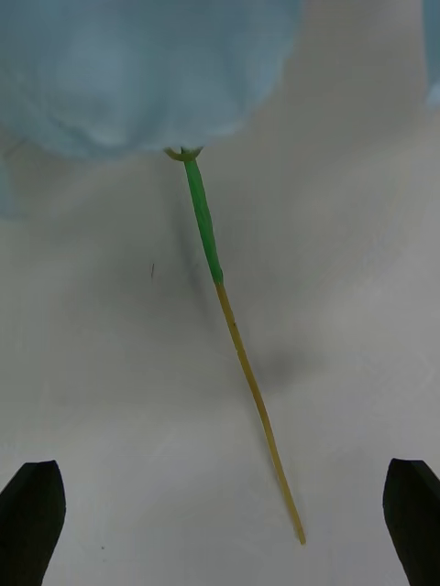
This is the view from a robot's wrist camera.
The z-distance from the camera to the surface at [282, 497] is 161 mm.
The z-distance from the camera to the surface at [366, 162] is 126 mm.
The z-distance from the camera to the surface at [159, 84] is 122 mm.
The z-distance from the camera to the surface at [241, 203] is 131 mm.
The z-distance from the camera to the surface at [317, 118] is 123 mm.
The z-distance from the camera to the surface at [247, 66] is 120 mm.
